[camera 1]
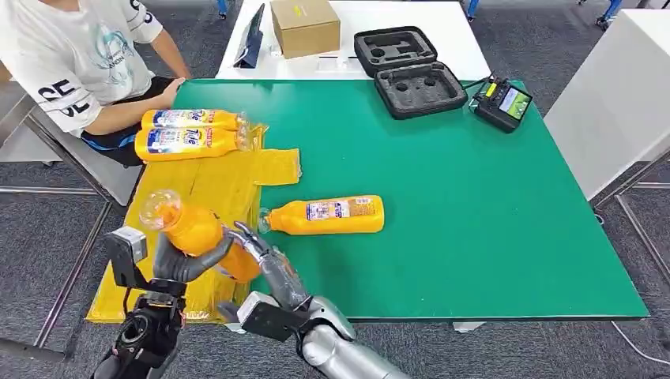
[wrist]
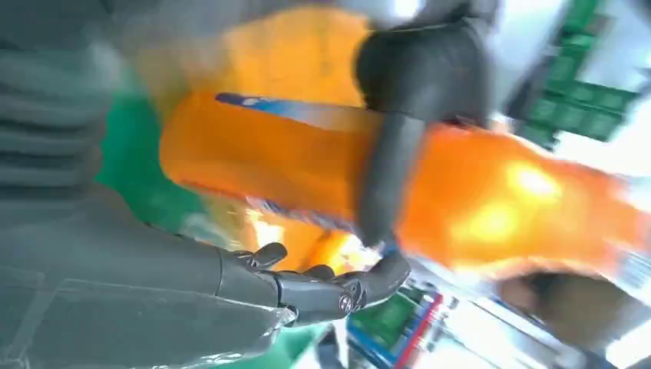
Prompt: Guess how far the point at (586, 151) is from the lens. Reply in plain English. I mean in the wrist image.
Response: In camera coordinates, the point at (586, 151) has a depth of 304 centimetres.

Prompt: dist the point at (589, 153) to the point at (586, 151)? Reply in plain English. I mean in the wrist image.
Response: Between the point at (589, 153) and the point at (586, 151), the distance is 3 centimetres.

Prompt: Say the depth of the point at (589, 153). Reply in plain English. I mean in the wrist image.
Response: The camera is separated from the point at (589, 153) by 303 centimetres.

